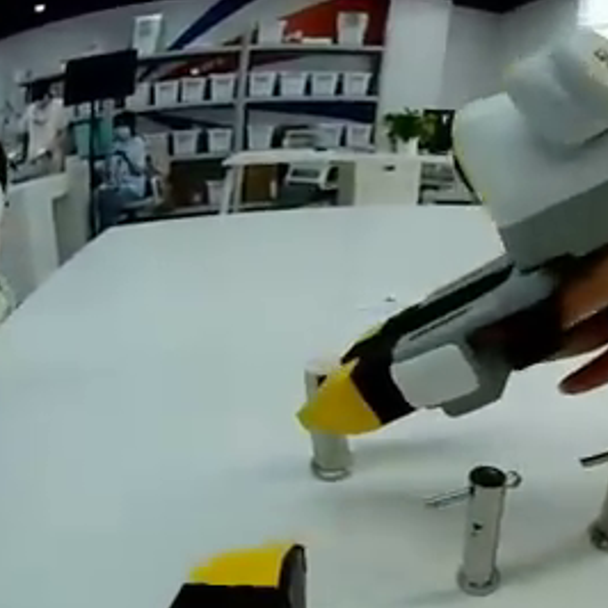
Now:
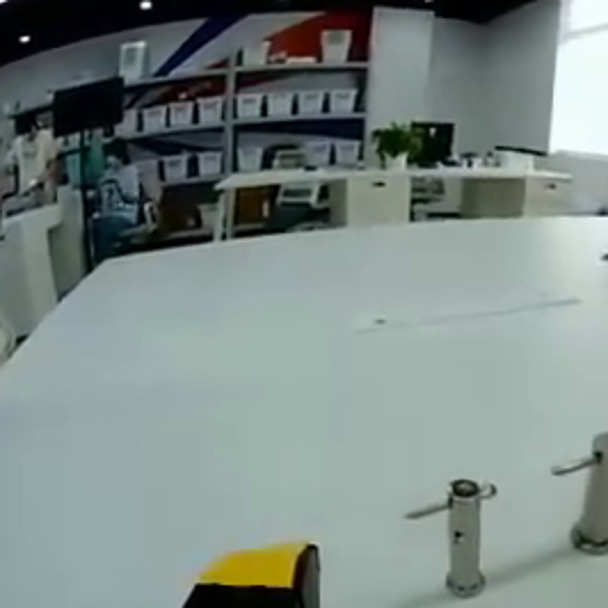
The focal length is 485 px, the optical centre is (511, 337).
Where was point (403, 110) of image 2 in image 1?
[417, 96]
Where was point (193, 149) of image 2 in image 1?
[203, 125]
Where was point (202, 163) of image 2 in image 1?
[212, 139]
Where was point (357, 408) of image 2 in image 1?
hidden
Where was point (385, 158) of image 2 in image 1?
[396, 143]
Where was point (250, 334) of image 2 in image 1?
[255, 308]
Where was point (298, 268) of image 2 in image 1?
[306, 245]
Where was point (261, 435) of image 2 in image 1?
[263, 412]
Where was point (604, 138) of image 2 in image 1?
out of view
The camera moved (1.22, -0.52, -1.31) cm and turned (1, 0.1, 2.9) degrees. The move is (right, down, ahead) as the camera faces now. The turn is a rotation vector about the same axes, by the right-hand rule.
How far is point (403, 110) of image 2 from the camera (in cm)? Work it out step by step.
Match in image 1: (417, 96)
Lens distortion: too large to triangulate
Depth ≈ 512.6 cm
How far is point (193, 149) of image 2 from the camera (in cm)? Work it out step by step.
Match in image 1: (203, 125)
Lens distortion: too large to triangulate
Depth ≈ 402.9 cm
